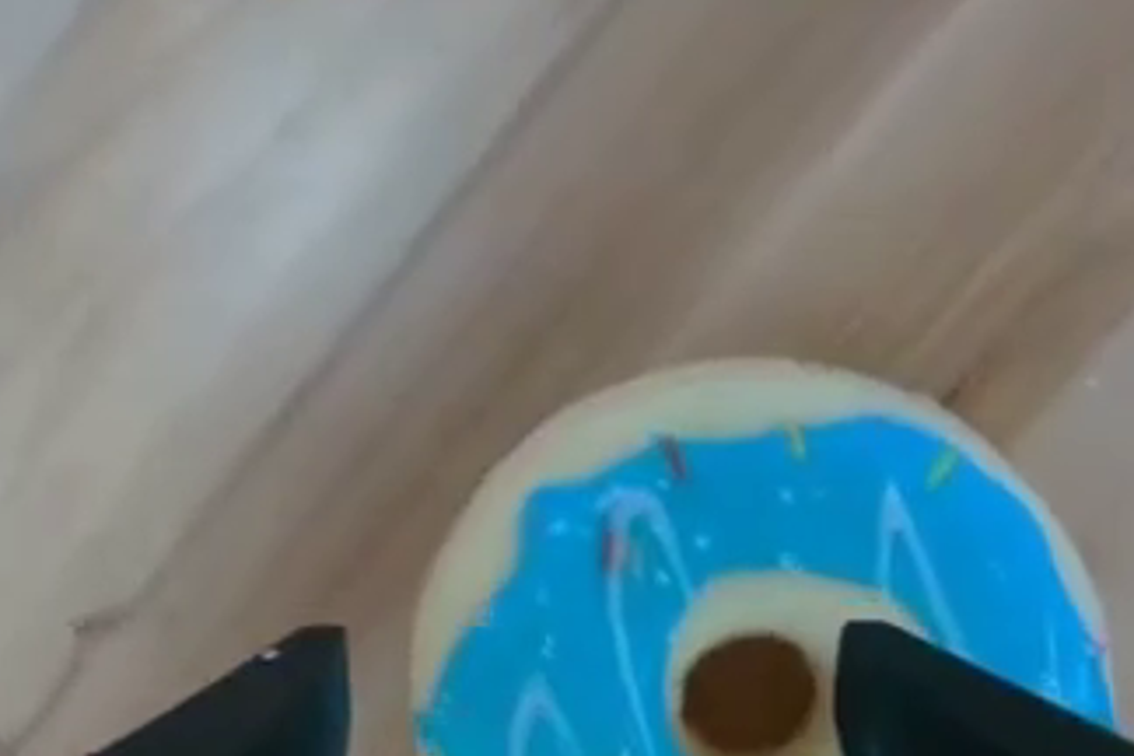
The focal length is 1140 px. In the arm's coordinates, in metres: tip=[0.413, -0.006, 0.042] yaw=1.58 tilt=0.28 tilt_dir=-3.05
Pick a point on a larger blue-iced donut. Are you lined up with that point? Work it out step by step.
Larger blue-iced donut: at (754, 719)
Going straight down, the gripper lands at: (595, 648)
Gap right in the picture ≈ 0.019 m
Gap up in the picture ≈ -0.009 m
Picture right, in the arm's axes = (cos(yaw), sin(yaw)) = (cos(1.58), sin(1.58)) = (-0.009, 1.000)
Picture up, in the arm's axes = (-sin(yaw), cos(yaw)) = (-1.000, -0.009)
Move = gap right × picture right + gap up × picture up = 0.019 × (-0.009, 1.000) + (-0.009) × (-1.000, -0.009) = (0.009, 0.019) m
Target = tip + move = (0.413, -0.006) + (0.009, 0.019) = (0.422, 0.013) m
Length of the move = √(0.009² + 0.019²) = 0.021 m
Lined up (within 0.02 m)? 0.021 ≥ 0.02, so no
